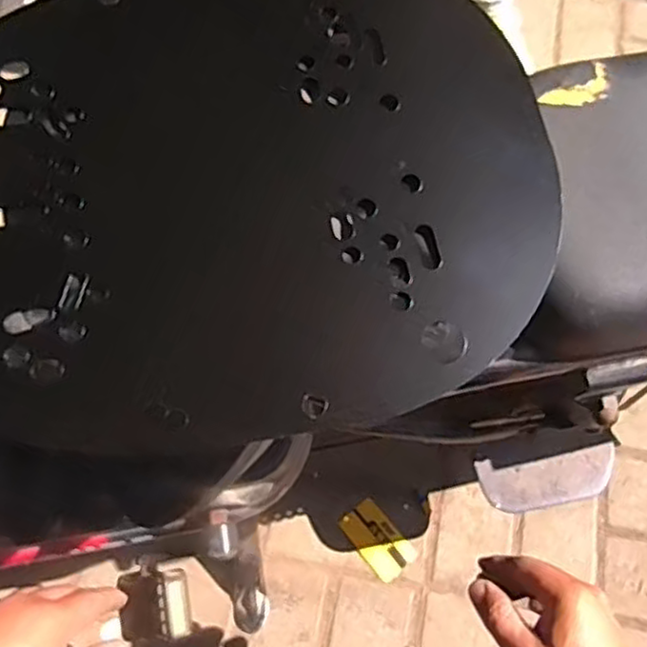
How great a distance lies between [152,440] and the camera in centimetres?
52.7

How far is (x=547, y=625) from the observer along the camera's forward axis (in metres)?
0.420

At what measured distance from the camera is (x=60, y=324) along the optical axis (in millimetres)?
249

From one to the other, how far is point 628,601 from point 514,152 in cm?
68.9

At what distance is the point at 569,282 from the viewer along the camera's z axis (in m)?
0.323

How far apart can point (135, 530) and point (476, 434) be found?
32.5 centimetres

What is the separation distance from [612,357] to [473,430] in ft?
1.045

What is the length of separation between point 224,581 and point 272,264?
48.0cm

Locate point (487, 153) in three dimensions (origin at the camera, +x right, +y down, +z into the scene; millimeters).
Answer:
(65, -67, 267)

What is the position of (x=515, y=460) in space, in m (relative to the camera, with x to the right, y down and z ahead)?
(0.188, 0.135, 0.661)

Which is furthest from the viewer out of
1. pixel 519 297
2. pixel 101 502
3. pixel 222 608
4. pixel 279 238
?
pixel 222 608

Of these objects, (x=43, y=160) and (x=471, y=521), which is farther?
(x=471, y=521)

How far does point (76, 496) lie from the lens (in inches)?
20.87

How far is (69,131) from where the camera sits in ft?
0.890

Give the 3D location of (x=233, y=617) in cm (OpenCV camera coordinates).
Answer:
(-10.1, 33.4, 77.9)

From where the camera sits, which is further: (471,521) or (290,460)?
(471,521)

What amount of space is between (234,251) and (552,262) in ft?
0.898

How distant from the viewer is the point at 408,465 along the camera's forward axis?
828mm

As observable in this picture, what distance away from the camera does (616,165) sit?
33.5 cm

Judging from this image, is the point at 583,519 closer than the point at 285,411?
No

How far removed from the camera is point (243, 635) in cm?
77.2

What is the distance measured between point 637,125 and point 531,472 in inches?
16.00

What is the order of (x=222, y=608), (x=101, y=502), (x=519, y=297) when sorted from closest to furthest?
(x=519, y=297) < (x=101, y=502) < (x=222, y=608)
